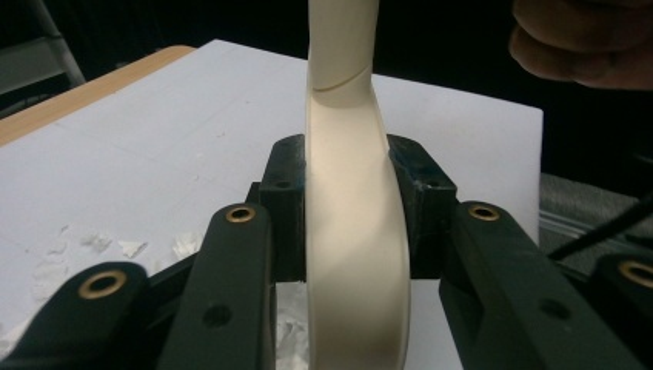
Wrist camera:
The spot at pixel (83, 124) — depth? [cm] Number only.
37.2

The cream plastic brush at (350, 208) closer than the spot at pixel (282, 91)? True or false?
True.

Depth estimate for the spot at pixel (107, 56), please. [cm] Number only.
155.6

